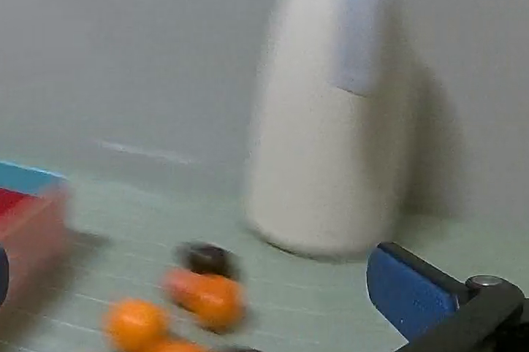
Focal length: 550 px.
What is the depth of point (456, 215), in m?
0.53
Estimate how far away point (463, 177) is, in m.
0.52
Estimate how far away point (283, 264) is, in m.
0.41
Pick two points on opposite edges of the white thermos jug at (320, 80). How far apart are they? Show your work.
Real size ≈ 12.5 cm
Opposite edges: (259, 73), (415, 91)
Apparent size = √((415 − 259)² + (91 − 73)²) = 157 px
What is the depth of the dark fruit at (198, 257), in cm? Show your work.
Real size ≈ 3.7 cm
Opposite edges: (180, 254), (234, 263)
Apparent size = √((234 − 180)² + (263 − 254)²) = 55 px
Depth = focal length × real size / apparent size = 550 × 3.7 / 55 = 37.0 cm
